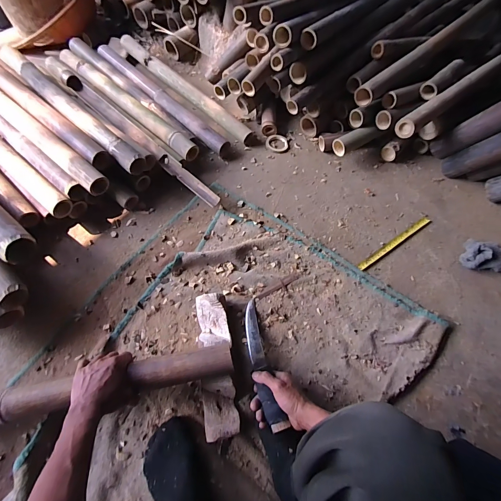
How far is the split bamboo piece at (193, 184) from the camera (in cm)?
88.0
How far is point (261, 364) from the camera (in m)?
0.659
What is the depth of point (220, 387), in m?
0.654
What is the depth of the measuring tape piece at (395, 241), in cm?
88.4
